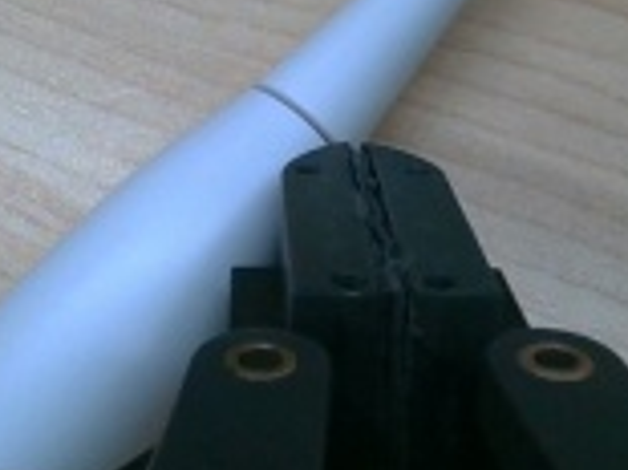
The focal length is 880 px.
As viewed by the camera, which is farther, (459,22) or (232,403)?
(459,22)

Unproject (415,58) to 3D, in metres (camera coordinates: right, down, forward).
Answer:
(0.014, -0.024, 0.118)

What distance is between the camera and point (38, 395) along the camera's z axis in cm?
8.4

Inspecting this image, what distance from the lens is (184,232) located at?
0.09 metres

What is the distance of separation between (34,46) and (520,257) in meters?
0.08

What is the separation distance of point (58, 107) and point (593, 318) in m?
0.08

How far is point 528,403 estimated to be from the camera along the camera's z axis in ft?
0.22

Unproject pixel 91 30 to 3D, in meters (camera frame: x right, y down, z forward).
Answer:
(-0.034, -0.031, 0.132)

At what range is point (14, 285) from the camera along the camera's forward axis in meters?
0.11

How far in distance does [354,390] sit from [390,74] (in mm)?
41

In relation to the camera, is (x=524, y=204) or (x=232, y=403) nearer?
(x=232, y=403)

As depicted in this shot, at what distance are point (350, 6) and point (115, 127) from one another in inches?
1.53

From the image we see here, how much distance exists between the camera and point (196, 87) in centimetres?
12.8

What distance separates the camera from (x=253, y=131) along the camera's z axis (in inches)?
3.78

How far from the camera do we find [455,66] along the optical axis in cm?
12.7

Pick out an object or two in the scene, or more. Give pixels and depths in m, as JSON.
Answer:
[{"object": "toothbrush", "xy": [237, 204], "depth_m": 0.093}]

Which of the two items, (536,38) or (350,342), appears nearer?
(350,342)

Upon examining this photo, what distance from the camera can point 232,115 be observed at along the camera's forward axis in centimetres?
9.8
